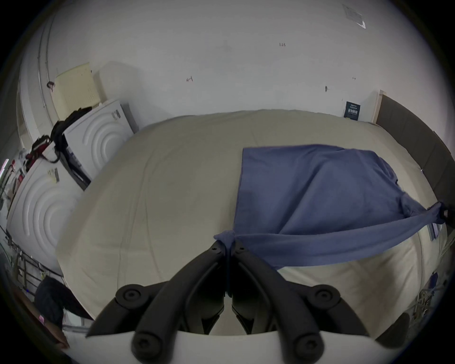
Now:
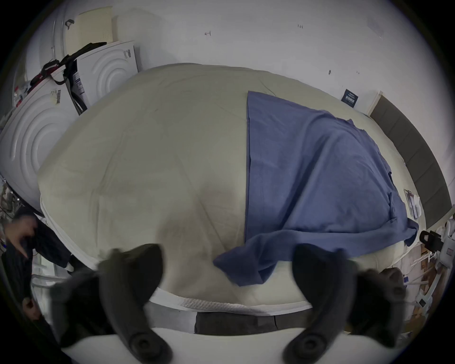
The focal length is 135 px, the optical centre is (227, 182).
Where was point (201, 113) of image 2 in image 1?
[186, 230]
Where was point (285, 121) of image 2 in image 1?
[282, 220]
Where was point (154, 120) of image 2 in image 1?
[144, 238]
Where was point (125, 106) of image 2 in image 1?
[118, 201]
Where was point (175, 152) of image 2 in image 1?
hidden
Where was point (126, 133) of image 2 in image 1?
[124, 251]
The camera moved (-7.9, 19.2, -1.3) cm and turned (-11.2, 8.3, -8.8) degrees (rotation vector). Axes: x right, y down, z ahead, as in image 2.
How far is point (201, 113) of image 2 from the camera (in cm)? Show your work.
Match in image 1: (186, 230)
Lens distortion: too large to triangulate
Estimated depth ≈ 28.0 cm
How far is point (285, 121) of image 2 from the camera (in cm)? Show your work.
Match in image 1: (282, 220)
Lens distortion: too large to triangulate
Estimated depth ≈ 29.4 cm
